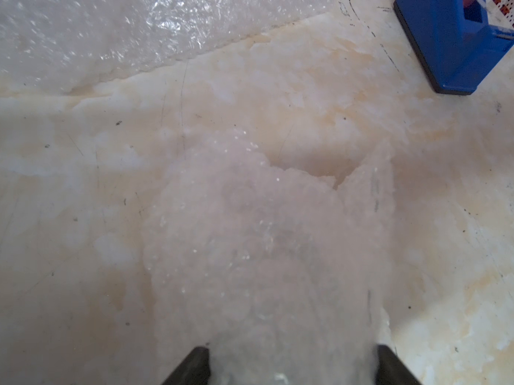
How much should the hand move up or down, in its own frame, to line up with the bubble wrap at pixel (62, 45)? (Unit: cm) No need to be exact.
Shift 11 centimeters up.
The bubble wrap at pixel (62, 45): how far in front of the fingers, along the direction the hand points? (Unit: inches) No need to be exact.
About 4 inches along the axis.
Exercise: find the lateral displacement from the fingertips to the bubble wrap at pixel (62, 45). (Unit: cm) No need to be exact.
Around 12 centimeters left.
